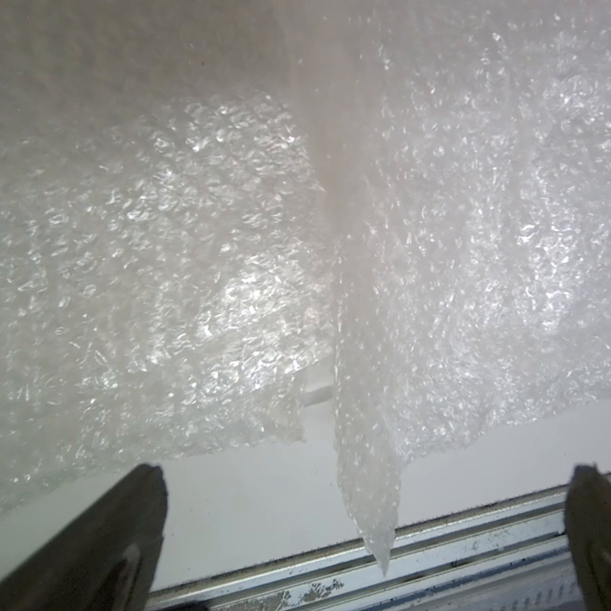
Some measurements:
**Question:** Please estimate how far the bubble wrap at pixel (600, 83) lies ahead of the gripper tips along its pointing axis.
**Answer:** 159 millimeters

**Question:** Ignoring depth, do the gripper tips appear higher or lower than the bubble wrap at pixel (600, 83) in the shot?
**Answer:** Lower

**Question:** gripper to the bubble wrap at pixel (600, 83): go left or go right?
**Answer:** Right

